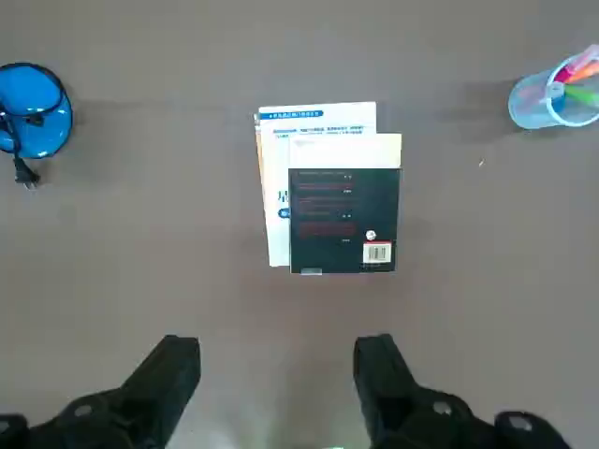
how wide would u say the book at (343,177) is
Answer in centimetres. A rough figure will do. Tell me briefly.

For the book at (343,177), the width is 16 cm.

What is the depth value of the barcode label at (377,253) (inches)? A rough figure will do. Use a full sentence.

Looking through the camera, the barcode label at (377,253) is about 22 in away.

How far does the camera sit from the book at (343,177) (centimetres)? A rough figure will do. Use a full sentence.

The distance from the camera to the book at (343,177) is 53 cm.

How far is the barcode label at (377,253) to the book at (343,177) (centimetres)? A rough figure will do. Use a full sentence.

Measured point to point, the barcode label at (377,253) and the book at (343,177) are 13 cm apart.

